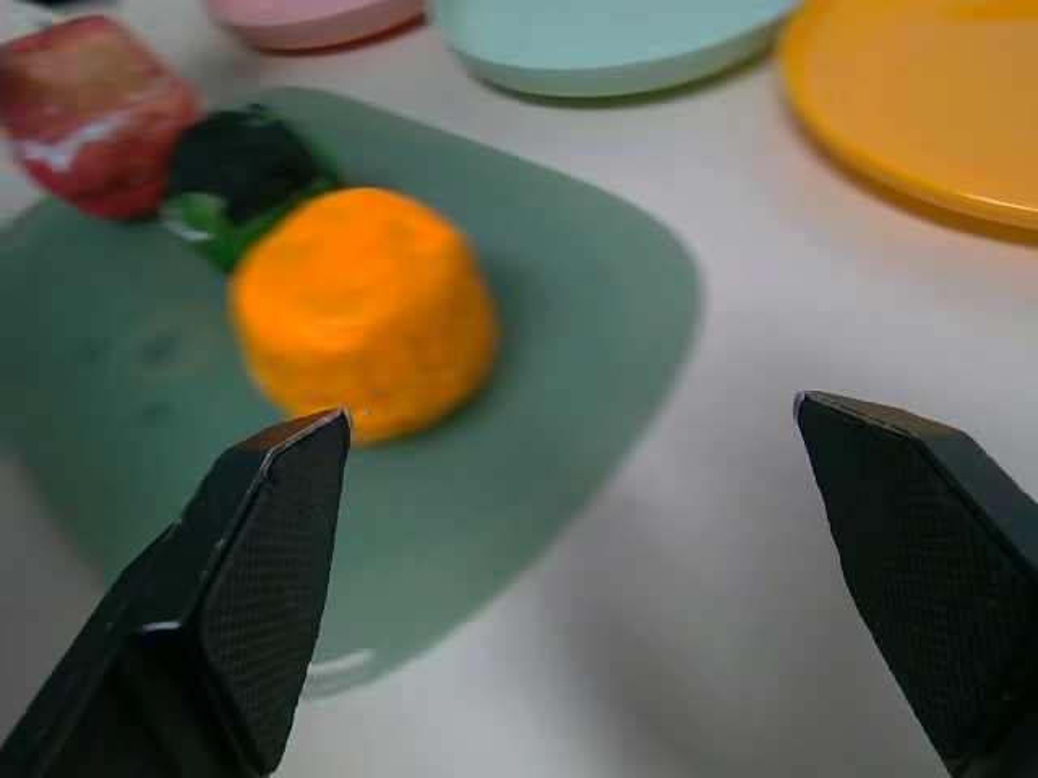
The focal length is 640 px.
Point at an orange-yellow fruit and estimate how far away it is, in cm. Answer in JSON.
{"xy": [362, 307], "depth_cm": 15.6}
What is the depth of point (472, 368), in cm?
17.8
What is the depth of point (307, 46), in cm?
37.9
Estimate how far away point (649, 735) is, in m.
0.134
